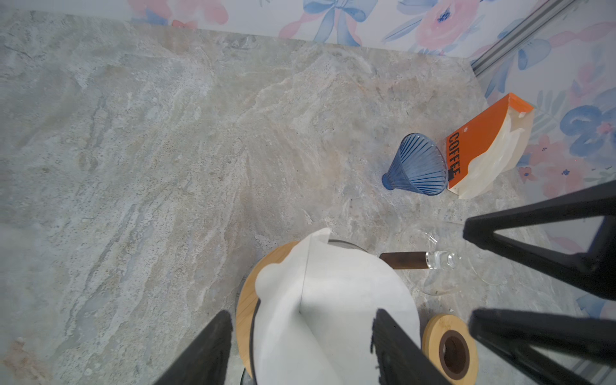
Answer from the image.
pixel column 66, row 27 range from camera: 29 centimeters.
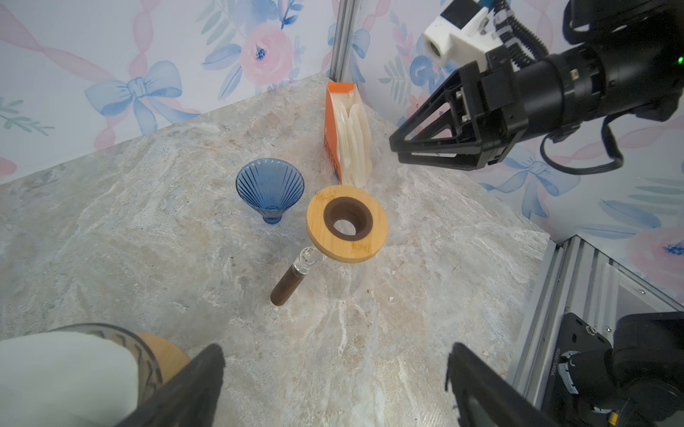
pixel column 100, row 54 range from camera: 36 centimeters.
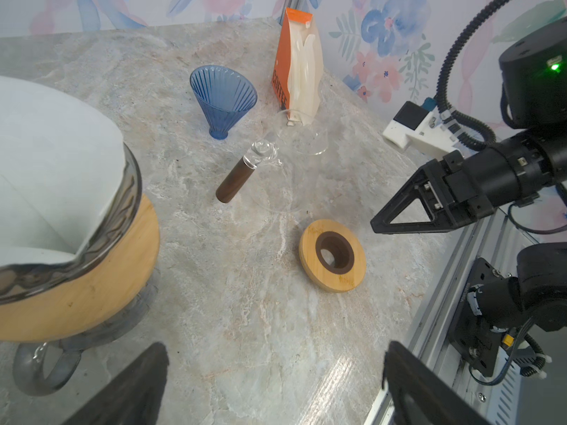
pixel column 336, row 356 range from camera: 29 centimeters.
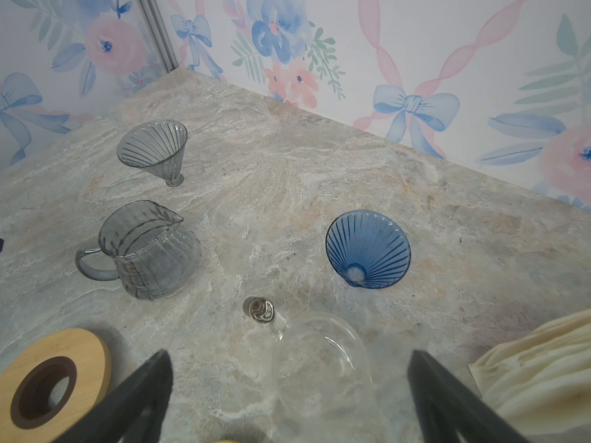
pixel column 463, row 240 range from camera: 38 centimeters.
